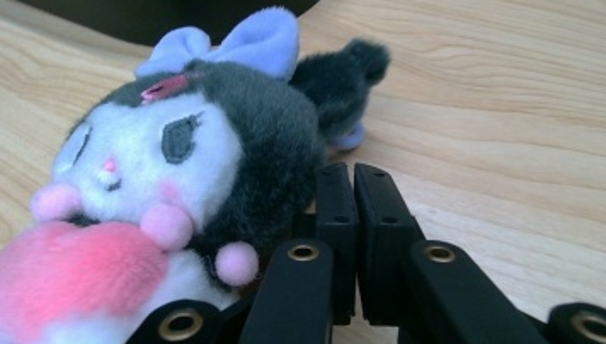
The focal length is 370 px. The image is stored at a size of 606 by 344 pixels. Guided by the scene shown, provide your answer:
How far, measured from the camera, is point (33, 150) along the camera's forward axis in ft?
0.48

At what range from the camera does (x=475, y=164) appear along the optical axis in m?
0.13

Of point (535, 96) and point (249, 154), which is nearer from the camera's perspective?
point (249, 154)

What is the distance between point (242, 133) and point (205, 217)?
0.065 feet

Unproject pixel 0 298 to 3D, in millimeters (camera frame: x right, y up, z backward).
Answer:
(-50, -21, -62)

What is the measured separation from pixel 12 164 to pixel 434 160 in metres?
0.16

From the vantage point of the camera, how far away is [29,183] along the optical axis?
139mm

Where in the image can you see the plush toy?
[171,167]

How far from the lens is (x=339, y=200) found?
82mm

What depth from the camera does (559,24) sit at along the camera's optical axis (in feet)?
0.57

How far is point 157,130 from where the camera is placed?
0.08 meters

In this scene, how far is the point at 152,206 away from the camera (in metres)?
0.08

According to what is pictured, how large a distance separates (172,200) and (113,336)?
0.094 ft

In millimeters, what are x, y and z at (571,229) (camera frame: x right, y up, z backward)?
(88, -19, -116)

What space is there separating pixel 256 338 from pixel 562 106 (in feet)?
0.51

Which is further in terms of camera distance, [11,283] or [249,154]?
[249,154]

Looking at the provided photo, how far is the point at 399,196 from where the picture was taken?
0.08m
